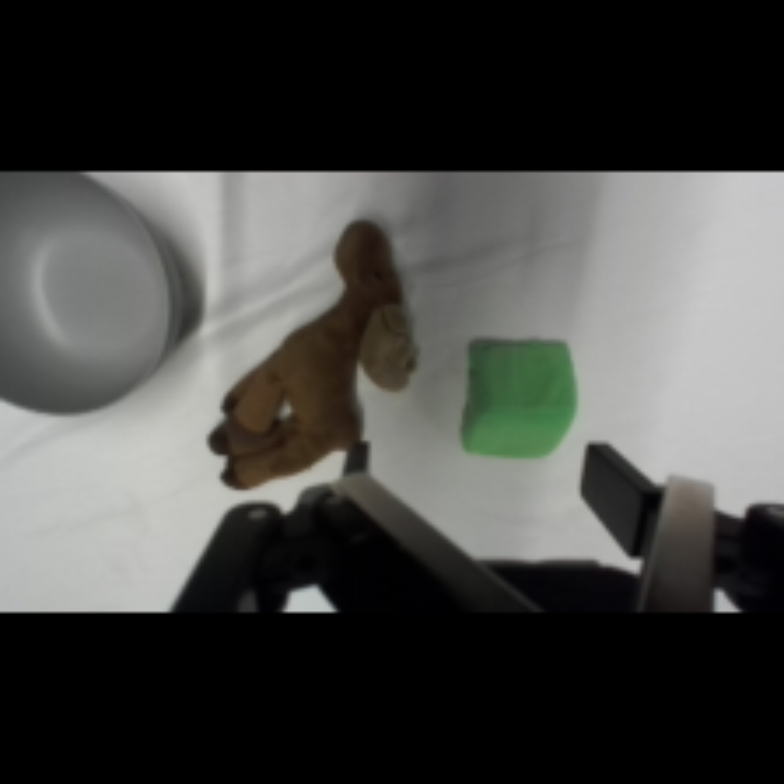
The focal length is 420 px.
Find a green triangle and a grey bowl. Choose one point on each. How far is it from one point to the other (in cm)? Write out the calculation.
Green triangle: pixel (519, 397), depth ~ 31.8 cm
Grey bowl: pixel (78, 288), depth ~ 34.0 cm
Offset in the image plane ~ 35.8 cm
Depth offset = 34.0 - 31.8 = 2.2 cm
Distance = sqrt(offset in the image plane**2 + depth offset**2) = sqrt(35.8**2 + 2.2**2) = 35.9 cm
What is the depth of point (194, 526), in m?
0.392
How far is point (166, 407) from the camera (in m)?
0.365
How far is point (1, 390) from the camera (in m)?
0.318
